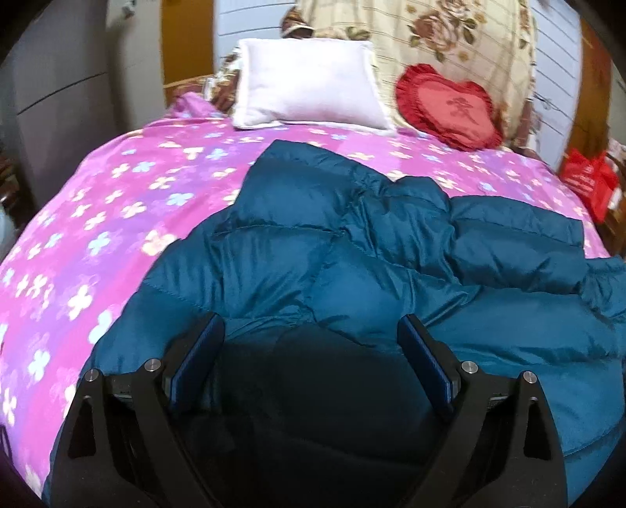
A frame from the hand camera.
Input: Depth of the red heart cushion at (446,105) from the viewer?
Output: 0.609m
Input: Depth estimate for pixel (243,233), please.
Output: 0.149m
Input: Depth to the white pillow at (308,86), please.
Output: 0.493m
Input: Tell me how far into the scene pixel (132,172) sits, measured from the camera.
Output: 0.333m
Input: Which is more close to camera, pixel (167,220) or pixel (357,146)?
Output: pixel (167,220)
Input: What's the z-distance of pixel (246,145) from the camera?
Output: 0.403m
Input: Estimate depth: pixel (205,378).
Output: 0.085m
